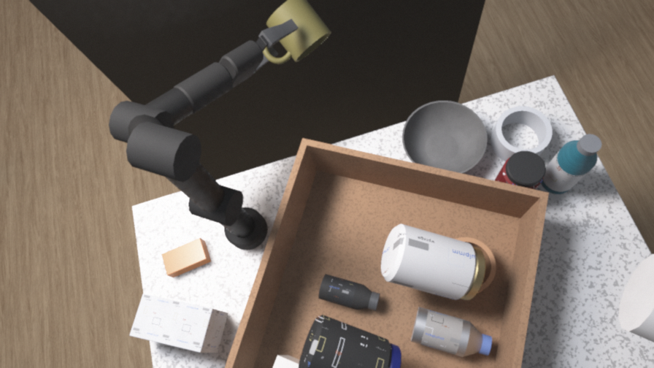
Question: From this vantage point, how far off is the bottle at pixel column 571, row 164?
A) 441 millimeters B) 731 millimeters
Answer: B)

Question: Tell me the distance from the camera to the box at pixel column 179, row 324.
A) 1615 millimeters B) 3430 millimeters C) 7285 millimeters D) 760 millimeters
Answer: D)

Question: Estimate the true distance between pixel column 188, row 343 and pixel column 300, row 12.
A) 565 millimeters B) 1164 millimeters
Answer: A)

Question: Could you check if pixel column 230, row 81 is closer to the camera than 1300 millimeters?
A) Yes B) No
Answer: A)

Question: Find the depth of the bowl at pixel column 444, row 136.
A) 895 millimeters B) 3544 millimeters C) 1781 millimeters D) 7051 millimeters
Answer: A)

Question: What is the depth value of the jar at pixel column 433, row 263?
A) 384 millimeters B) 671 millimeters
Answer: B)

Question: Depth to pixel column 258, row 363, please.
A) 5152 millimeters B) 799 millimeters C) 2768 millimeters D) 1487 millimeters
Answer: B)

